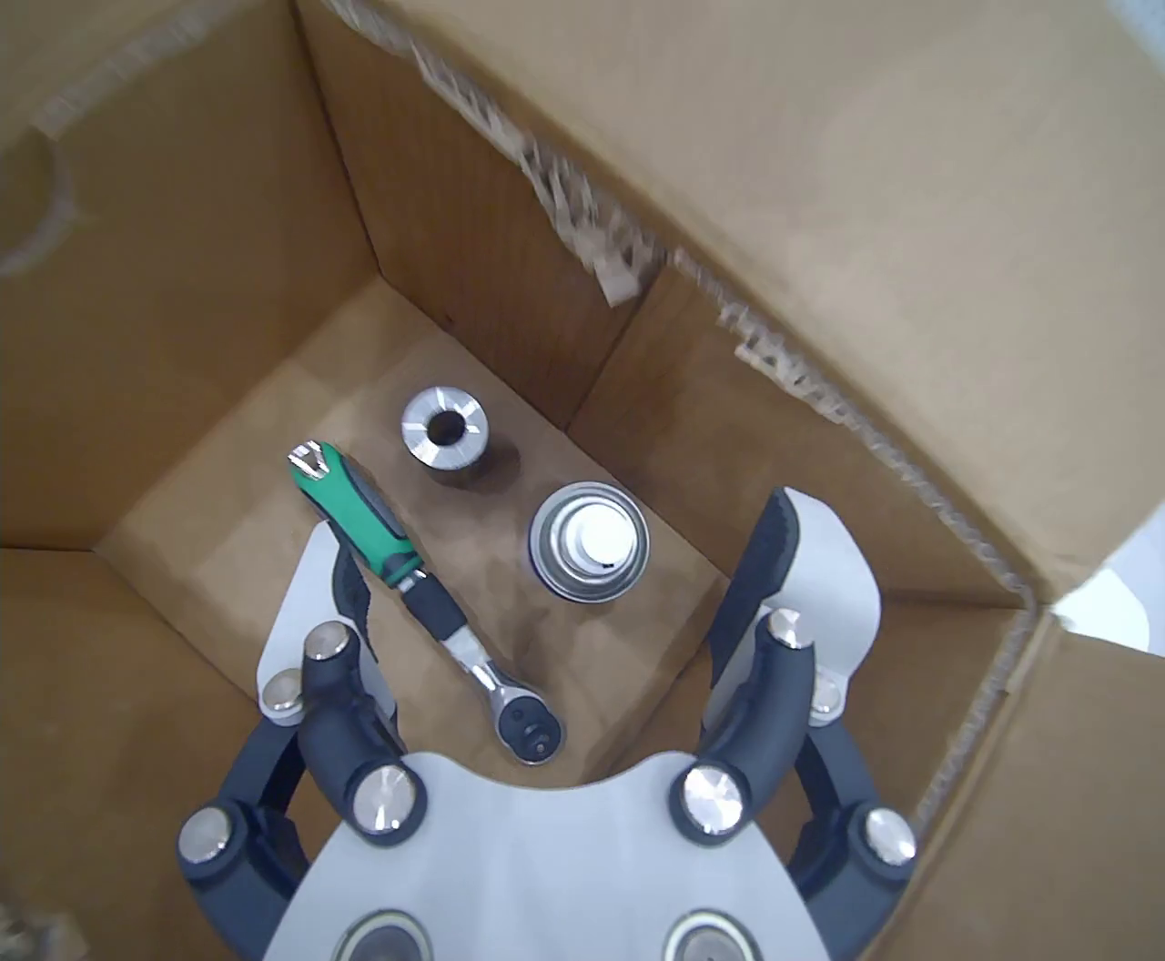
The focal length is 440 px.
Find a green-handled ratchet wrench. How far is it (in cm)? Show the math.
Pixel: (361, 521)
Endpoints: (301, 444), (550, 757)
Size in the image = sqrt((550 - 301)^2 + (757 - 444)^2) = 400 px
Physical size ≈ 19.5 cm
Depth = focal length * physical size / size in the image = 440 * 19.5 / 400 = 21.4 cm
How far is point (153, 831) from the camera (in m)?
0.127
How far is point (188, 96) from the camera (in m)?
0.120
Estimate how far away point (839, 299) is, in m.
0.110
